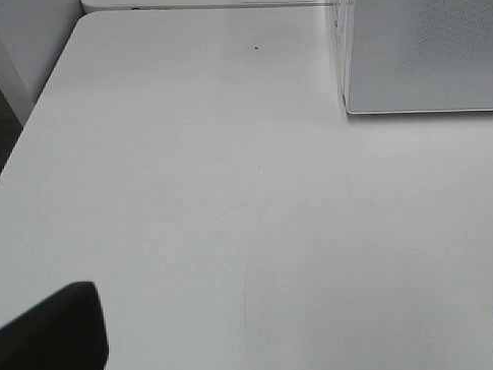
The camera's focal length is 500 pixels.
would 0.16 meters of forward travel leave the gripper short of the microwave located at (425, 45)
A) Yes
B) No
A) Yes
In which lateral direction, left or right, does the microwave sit relative to the gripper?
A) left
B) right
B) right
